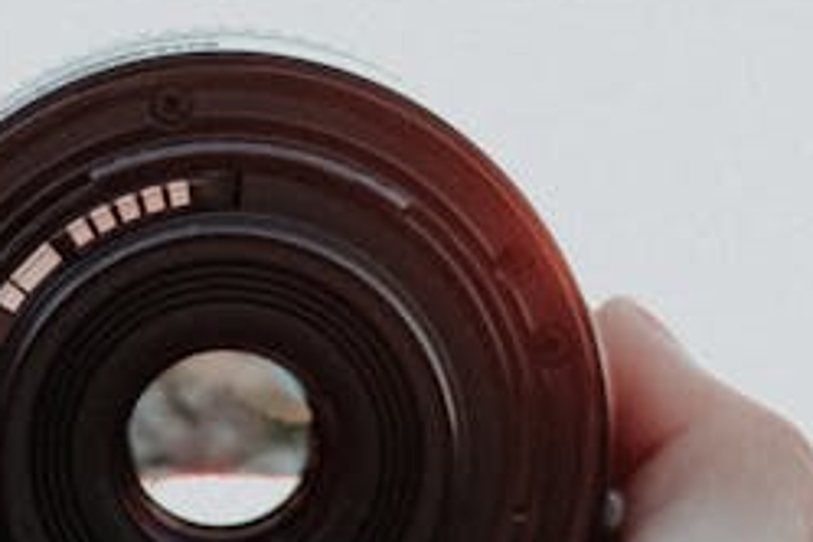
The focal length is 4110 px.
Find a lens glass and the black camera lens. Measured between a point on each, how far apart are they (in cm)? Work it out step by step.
Lens glass: at (220, 439), depth ≈ 37.3 cm
Black camera lens: at (213, 426), depth ≈ 37.3 cm
Difference in the image plane ≈ 0.1 cm
Depth difference = 37.3 − 37.3 = 0.0 cm
Straight-line distance = √(difference in the image plane² + depth difference²) = √(0.1² + 0.0²) = 0.1 cm
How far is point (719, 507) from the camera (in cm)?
37.5
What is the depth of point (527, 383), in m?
0.365
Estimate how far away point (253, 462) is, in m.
0.373
